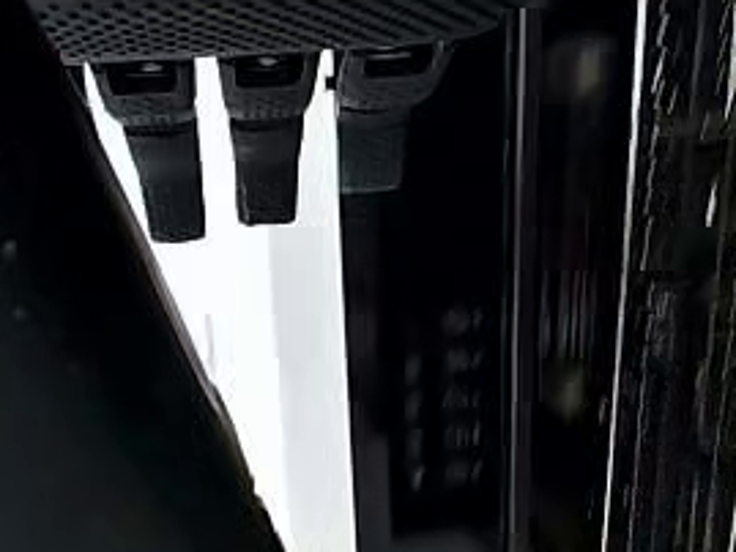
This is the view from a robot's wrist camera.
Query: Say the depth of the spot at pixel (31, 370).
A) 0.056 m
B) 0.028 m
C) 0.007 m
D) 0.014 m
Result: A
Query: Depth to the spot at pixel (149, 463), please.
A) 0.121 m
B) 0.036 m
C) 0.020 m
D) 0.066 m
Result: D
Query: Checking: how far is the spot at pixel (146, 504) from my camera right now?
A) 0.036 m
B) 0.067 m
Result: B
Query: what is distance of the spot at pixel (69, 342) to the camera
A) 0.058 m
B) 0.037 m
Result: A
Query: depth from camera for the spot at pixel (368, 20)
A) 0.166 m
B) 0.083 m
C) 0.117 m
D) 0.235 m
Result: B
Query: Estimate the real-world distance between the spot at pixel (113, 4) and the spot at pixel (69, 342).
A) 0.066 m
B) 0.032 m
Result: B
